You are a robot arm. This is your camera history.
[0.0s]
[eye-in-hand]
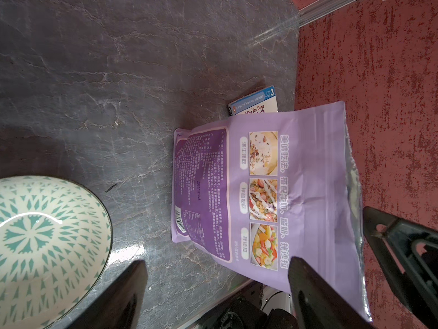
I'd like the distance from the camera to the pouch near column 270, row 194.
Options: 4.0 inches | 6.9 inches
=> 6.9 inches
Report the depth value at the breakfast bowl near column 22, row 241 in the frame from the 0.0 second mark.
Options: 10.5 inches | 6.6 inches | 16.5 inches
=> 6.6 inches
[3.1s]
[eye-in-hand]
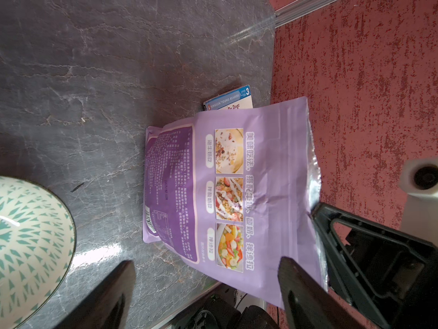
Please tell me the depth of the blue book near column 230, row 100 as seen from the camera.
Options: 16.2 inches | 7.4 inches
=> 16.2 inches
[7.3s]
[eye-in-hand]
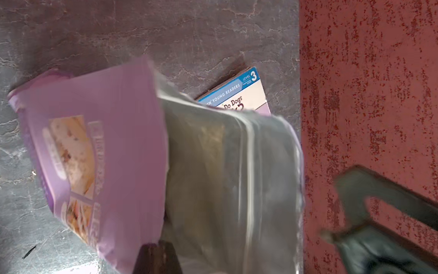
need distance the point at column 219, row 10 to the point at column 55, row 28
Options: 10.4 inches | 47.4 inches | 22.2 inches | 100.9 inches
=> 10.4 inches
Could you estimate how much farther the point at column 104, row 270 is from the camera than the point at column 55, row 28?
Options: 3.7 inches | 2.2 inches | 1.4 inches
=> 2.2 inches
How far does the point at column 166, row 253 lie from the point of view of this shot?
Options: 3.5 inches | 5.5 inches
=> 3.5 inches
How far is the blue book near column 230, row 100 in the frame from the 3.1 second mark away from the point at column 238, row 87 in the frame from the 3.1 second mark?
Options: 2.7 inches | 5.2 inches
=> 2.7 inches
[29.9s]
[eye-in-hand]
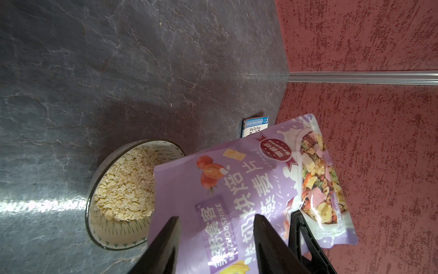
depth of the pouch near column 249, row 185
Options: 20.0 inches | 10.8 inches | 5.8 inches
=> 5.8 inches
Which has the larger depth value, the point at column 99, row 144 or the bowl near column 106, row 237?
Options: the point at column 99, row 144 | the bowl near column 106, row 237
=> the point at column 99, row 144
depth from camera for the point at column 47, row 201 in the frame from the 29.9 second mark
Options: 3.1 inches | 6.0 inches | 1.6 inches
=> 6.0 inches
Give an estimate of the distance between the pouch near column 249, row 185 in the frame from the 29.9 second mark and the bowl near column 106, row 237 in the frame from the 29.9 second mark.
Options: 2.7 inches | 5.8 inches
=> 5.8 inches
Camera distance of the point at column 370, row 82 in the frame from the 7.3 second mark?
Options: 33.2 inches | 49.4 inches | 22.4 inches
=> 22.4 inches
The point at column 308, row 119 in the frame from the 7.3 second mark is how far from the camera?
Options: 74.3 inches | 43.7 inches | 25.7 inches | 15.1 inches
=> 25.7 inches
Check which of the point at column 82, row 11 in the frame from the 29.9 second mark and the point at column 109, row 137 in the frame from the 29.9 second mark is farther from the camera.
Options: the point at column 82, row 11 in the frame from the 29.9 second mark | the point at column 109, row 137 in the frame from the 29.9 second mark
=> the point at column 109, row 137 in the frame from the 29.9 second mark
